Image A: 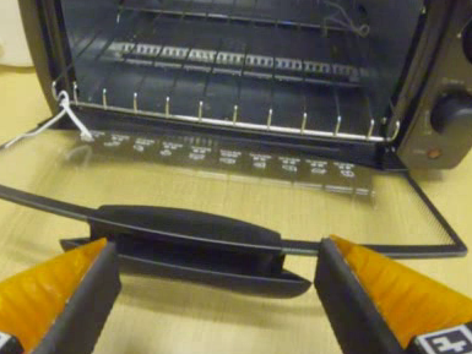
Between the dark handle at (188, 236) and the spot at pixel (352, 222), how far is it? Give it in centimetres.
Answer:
Looks like 15.8 cm.
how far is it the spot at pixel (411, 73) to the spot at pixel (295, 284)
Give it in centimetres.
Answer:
Roughly 16.5 cm in a straight line.
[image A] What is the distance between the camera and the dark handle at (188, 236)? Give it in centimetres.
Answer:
Looks like 15.1 cm.
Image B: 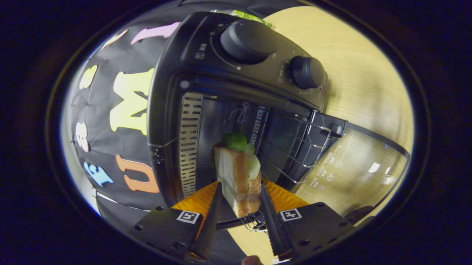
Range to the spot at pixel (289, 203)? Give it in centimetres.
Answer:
Around 7.8 cm.
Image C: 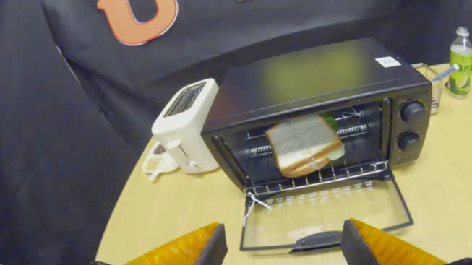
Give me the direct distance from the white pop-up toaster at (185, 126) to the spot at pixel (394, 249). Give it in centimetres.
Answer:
Around 41.0 cm.
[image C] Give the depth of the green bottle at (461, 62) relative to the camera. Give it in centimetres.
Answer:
Estimated at 30.5 cm.
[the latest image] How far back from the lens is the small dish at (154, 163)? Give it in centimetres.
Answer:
That's 62.5 cm.
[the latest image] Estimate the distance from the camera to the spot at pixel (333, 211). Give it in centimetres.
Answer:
Estimated at 33.7 cm.
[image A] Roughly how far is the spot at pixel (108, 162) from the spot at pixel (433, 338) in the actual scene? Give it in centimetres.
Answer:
Straight line: 27.4 cm.
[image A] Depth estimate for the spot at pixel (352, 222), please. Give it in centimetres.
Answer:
Roughly 27.3 cm.
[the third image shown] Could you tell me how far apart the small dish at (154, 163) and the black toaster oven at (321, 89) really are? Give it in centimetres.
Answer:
They're about 50.4 cm apart.
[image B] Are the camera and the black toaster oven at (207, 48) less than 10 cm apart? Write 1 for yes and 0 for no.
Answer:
1
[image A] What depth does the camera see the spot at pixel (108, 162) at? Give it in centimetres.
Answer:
Around 30.2 cm.
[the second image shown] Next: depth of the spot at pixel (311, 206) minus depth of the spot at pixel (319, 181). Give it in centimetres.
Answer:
Looks like -6.8 cm.
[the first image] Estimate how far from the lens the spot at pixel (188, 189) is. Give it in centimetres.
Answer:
Maybe 29.0 cm.
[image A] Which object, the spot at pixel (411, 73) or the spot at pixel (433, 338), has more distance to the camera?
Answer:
The spot at pixel (411, 73) is further.
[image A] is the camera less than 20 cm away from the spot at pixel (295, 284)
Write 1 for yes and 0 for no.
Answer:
1
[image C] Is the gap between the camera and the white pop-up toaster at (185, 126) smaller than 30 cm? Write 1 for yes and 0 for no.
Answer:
0
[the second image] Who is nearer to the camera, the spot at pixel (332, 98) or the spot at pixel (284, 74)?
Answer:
Should be the spot at pixel (284, 74).
